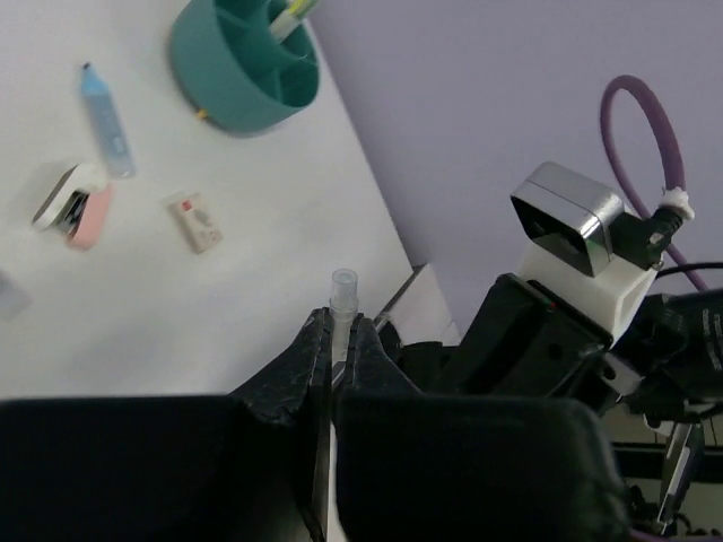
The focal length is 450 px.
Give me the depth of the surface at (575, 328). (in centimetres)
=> The camera is 19.2 centimetres from the surface at (575, 328).
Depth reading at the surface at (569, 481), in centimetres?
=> About 3.0 centimetres.
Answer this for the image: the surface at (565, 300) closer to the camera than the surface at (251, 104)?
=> yep
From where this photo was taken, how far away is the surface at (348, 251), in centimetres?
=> 66.5 centimetres from the camera.
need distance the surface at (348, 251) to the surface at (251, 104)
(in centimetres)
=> Approximately 27.2 centimetres.
